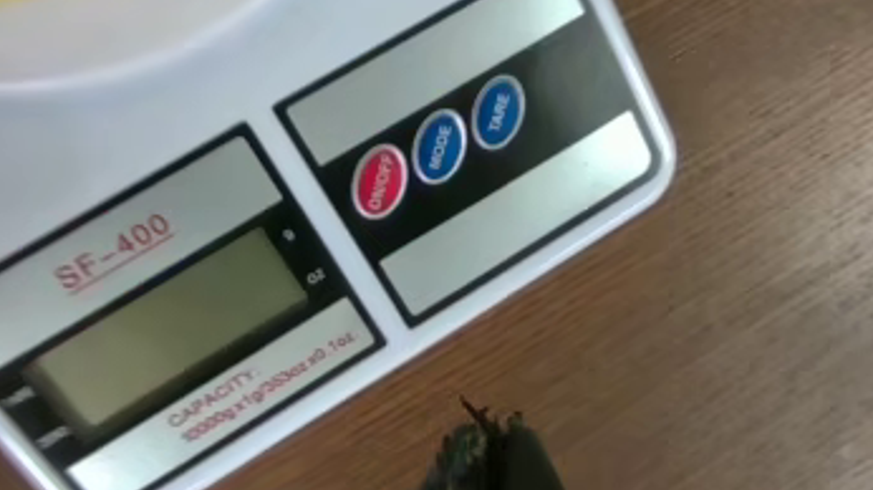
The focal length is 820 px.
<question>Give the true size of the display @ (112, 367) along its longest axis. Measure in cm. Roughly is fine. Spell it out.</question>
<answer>five centimetres</answer>
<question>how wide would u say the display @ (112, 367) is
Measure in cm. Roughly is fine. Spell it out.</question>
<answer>two centimetres</answer>
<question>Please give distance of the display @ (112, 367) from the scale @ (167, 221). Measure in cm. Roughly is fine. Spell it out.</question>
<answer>three centimetres</answer>
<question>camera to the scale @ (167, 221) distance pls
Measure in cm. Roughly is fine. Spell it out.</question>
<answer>sixteen centimetres</answer>
